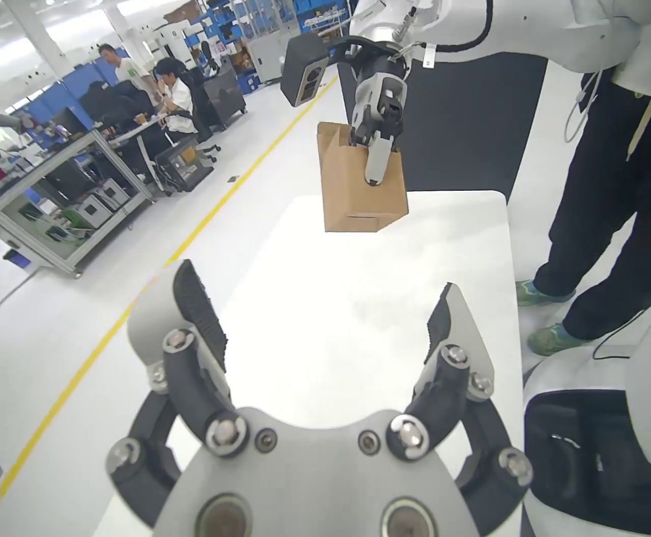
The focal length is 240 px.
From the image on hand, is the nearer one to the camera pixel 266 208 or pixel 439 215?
pixel 439 215

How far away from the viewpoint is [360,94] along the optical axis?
29.1 cm

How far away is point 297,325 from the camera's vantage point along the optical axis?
0.507 metres

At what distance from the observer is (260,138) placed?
3.137 metres

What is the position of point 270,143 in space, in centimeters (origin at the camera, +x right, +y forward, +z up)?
(-56.2, 290.7, 154.4)

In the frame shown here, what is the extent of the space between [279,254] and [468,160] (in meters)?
0.956

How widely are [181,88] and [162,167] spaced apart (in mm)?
1003

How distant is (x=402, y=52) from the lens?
0.877 ft

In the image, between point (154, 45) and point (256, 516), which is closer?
point (256, 516)

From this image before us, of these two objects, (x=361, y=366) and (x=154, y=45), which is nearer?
(x=361, y=366)

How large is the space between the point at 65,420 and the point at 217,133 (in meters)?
4.013

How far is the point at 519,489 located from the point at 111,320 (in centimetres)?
228.5

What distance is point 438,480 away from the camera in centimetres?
5.3

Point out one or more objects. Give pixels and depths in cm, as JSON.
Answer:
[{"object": "carton", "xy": [356, 199], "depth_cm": 27.6}]

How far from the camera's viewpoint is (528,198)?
1373 mm

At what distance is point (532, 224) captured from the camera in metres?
1.260

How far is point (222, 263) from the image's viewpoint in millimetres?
1745

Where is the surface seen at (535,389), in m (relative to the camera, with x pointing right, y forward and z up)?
(0.587, 0.611, -0.317)
